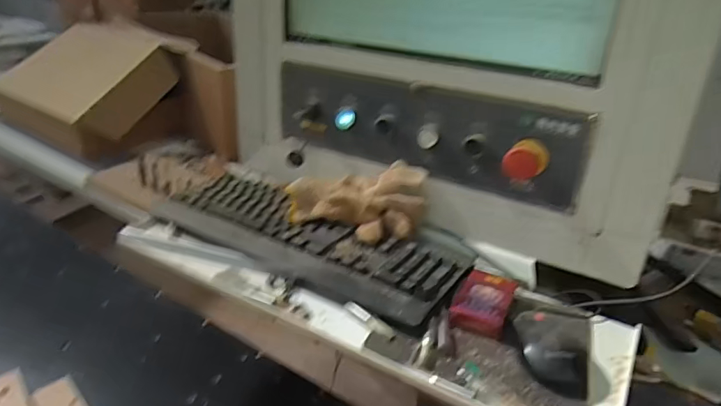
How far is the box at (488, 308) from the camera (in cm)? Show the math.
Opposite edges: (491, 274), (470, 331)
True span ≈ 7.0 cm
Apparent span = sqrt((491 - 470)^2 + (331 - 274)^2) = 61 px
Focal length ≈ 510 px
Distance = focal length * true span / apparent span = 510 * 7.0 / 61 = 58.5 cm
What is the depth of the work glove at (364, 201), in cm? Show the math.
Opposite edges: (289, 217), (425, 195)
True span ≈ 18.7 cm
Apparent span = sqrt((425 - 289)^2 + (217 - 195)^2) = 138 px
Distance = focal length * true span / apparent span = 510 * 18.7 / 138 = 69.1 cm
